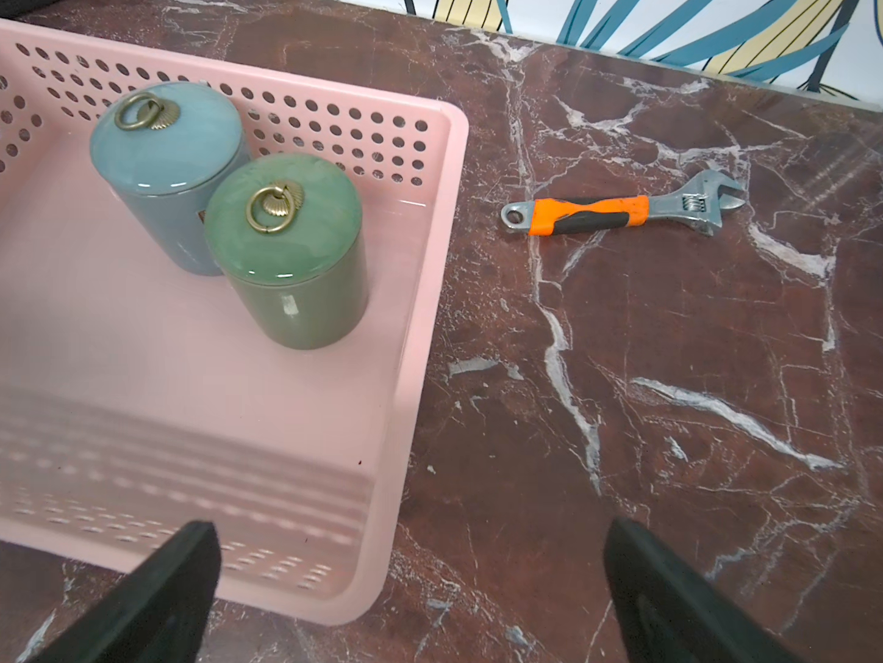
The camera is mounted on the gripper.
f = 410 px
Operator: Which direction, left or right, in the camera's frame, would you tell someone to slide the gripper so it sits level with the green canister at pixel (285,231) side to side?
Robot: left
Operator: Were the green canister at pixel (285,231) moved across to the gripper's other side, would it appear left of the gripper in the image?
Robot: no
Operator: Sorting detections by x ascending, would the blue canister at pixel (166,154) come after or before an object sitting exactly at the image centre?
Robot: before
